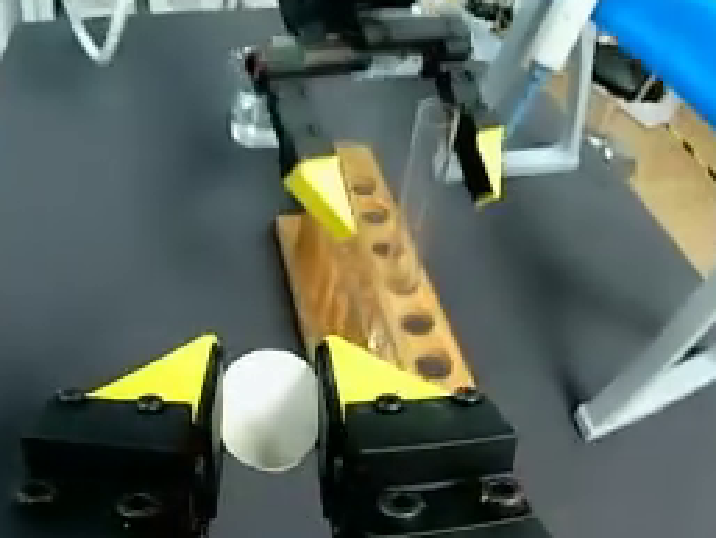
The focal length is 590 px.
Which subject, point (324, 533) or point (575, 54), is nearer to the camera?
point (324, 533)

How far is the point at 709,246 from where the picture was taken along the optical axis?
1.76m

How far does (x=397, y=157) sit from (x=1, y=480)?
0.46 m

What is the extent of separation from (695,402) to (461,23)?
0.36m

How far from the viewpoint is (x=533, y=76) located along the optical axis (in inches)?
17.01

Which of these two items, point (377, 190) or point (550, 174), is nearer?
point (377, 190)

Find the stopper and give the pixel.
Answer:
[268, 411]

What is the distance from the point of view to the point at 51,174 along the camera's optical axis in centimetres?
49.4

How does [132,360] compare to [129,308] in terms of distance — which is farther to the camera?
[129,308]

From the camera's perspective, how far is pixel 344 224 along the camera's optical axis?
0.28m

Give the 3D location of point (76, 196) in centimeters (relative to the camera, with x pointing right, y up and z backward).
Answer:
(-25.1, 5.8, -48.2)

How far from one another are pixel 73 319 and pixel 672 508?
461mm

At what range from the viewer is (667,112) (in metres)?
2.20

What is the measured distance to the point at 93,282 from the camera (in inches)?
16.78

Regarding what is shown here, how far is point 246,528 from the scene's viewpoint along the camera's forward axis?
0.33m

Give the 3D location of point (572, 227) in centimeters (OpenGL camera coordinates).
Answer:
(20.9, 3.2, -54.7)

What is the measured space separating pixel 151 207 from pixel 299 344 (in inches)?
7.32

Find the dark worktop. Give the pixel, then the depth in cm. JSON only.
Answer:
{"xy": [68, 207], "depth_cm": 47.1}

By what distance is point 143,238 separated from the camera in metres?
0.47
